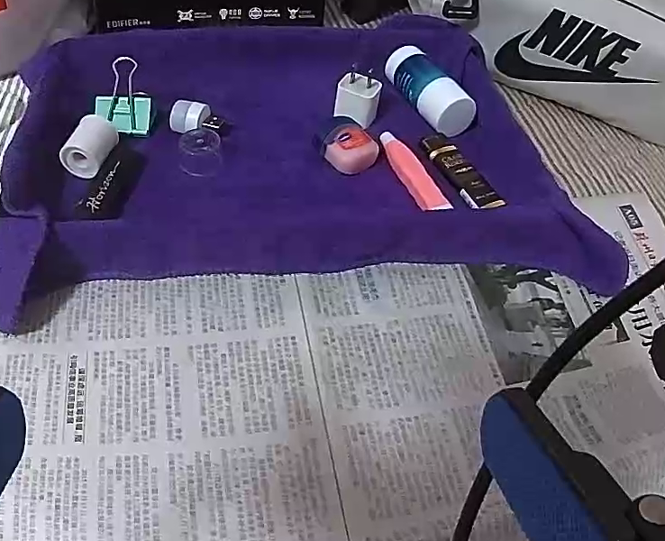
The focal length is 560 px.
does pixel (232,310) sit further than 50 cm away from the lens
Nope.
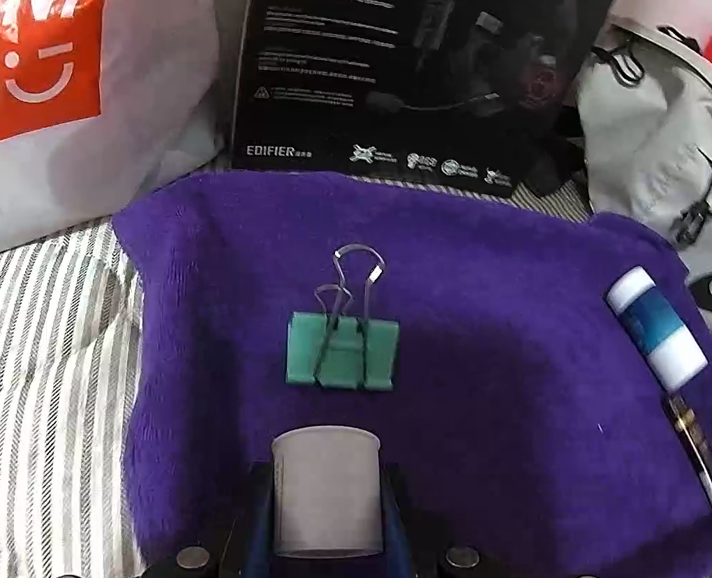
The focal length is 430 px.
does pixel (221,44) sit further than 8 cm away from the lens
Yep.
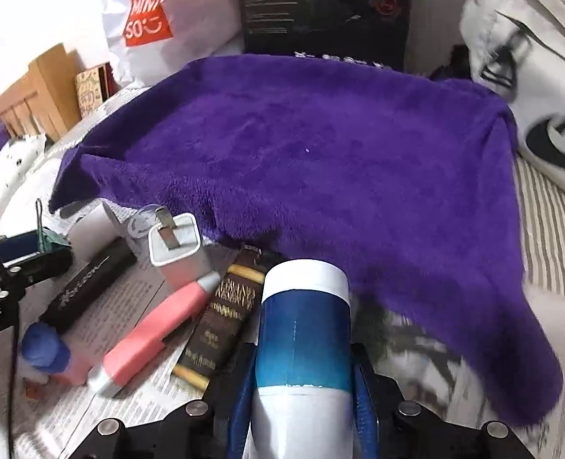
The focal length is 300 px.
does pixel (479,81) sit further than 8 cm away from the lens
Yep.
